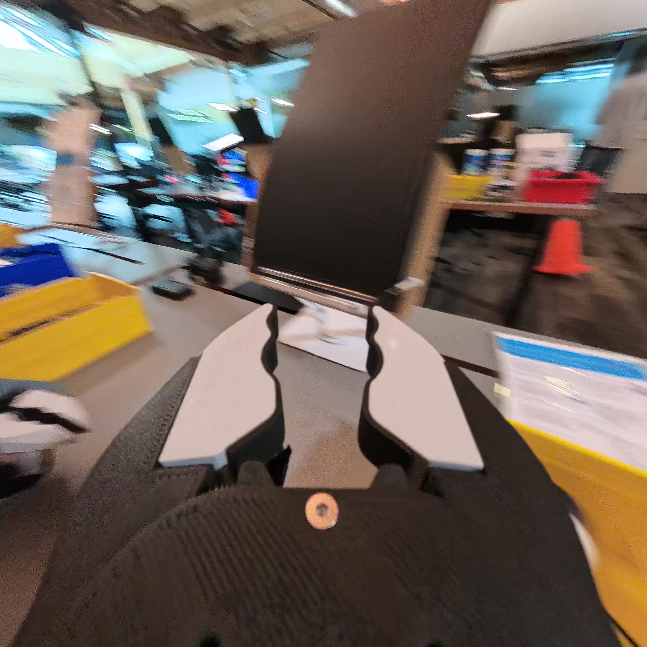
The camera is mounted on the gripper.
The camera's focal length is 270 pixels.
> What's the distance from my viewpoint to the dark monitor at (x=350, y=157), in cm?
around 39.1cm
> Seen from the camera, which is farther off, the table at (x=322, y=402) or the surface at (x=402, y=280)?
the table at (x=322, y=402)
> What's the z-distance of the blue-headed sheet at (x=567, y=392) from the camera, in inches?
around 16.6in
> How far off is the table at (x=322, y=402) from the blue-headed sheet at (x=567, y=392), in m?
around 0.380m
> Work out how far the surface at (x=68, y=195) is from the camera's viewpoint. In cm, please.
around 105.5cm
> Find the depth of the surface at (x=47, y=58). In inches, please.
around 166.7in
